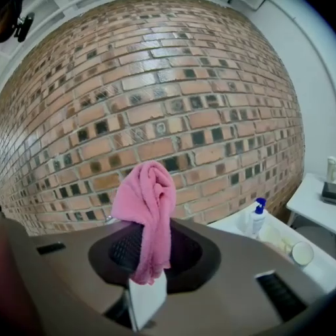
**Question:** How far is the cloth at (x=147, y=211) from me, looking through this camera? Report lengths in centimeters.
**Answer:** I'd say 9 centimeters.

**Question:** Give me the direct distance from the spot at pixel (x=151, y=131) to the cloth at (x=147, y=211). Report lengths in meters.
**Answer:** ~0.25 meters

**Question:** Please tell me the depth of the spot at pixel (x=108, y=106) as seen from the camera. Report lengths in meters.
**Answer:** About 0.25 meters.

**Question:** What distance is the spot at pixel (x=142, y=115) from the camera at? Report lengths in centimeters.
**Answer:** Approximately 28 centimeters.

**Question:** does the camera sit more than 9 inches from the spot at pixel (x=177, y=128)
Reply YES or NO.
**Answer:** YES.

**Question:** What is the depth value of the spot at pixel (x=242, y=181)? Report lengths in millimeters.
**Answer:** 374 millimeters.

